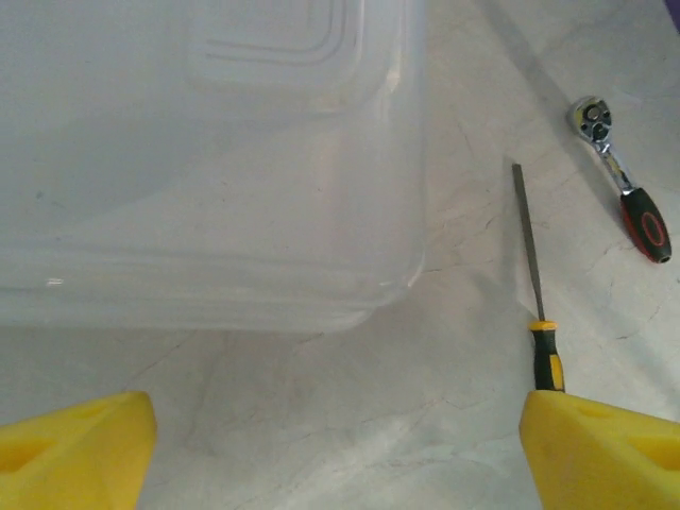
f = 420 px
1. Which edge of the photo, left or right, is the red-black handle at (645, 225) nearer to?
right
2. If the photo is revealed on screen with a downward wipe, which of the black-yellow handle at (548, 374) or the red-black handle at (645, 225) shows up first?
the red-black handle
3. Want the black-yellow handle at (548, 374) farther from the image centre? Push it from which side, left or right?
left
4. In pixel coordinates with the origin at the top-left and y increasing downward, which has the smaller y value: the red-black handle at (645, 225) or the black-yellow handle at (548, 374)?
the red-black handle
